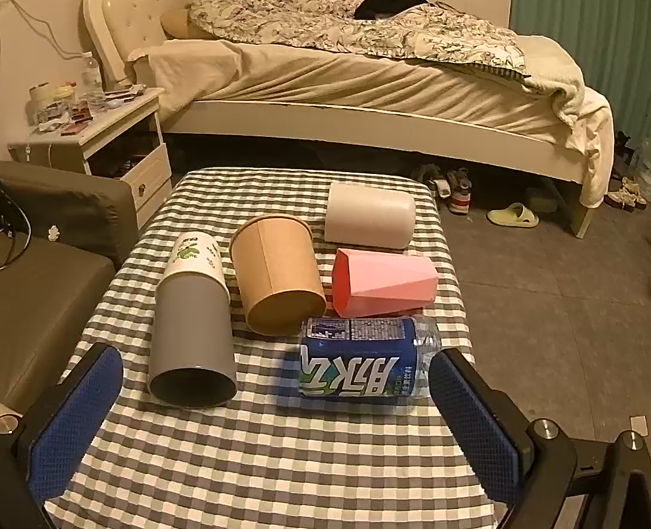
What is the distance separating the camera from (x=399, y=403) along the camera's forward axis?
0.301 meters

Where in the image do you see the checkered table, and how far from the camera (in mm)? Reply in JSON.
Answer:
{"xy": [278, 468], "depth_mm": 253}

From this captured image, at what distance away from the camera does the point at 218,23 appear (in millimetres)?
1263

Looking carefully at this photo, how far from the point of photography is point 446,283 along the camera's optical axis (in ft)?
1.353

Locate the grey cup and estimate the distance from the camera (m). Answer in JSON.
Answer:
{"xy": [191, 336], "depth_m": 0.261}

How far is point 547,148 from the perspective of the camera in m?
1.140

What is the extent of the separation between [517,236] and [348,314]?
4.163 ft

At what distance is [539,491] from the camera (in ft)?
0.178

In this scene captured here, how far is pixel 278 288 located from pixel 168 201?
1.001 ft

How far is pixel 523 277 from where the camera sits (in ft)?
3.875

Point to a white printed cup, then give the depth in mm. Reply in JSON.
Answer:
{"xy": [195, 256], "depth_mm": 334}

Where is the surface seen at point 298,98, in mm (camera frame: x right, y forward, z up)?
(-84, 1211, 583)

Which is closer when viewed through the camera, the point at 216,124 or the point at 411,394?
the point at 411,394

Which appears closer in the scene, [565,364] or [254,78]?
[565,364]

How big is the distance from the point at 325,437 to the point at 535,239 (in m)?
1.391

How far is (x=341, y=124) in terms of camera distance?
4.045 ft

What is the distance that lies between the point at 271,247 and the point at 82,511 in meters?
0.285

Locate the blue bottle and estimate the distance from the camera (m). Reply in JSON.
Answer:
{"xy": [361, 366], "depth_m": 0.265}

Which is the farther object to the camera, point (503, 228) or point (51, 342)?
point (503, 228)

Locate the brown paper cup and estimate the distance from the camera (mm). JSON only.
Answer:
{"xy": [278, 280], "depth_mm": 305}

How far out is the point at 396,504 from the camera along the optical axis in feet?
0.766

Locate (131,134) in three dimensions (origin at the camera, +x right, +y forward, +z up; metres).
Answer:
(-0.746, 1.227, 0.503)
